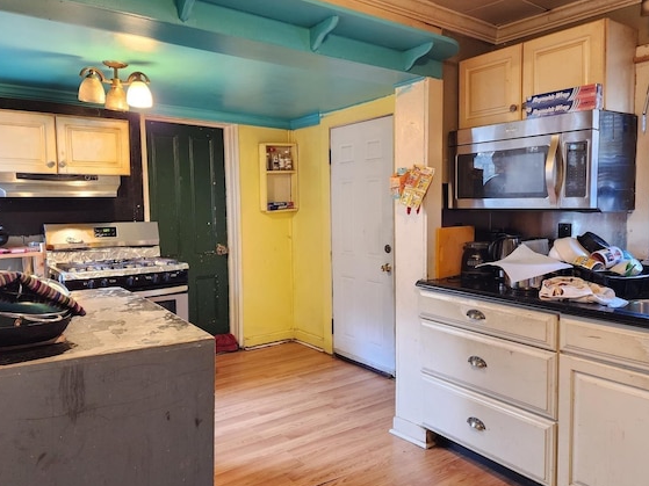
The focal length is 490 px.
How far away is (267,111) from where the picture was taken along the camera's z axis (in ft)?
13.8

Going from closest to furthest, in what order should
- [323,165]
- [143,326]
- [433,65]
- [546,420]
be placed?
[143,326] < [546,420] < [433,65] < [323,165]

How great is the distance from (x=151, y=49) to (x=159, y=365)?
6.17 feet

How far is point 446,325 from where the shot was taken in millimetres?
2477

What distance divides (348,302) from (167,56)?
7.71ft

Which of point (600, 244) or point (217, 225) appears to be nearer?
point (600, 244)

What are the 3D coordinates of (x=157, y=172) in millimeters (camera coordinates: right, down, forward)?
(-1392, -590, 4034)

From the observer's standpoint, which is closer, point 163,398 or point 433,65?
point 163,398

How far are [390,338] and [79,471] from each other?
282 centimetres

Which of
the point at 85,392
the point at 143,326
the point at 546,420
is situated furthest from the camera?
the point at 546,420

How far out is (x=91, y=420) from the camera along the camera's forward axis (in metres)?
1.12

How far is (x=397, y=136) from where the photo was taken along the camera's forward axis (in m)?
2.73

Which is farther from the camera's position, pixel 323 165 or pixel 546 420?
pixel 323 165

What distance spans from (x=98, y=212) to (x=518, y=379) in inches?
126

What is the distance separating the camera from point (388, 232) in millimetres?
3694

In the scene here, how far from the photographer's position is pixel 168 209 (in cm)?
412

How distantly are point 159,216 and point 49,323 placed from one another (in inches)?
121

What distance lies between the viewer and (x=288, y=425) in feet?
9.69

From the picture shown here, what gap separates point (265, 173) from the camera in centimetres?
439

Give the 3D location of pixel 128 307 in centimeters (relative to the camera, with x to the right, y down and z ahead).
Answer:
(-65, 22, 161)

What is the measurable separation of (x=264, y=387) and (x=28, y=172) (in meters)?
2.19

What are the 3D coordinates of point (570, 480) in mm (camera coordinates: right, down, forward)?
(1011, 977, 2019)

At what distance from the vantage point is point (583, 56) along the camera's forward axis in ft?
7.39
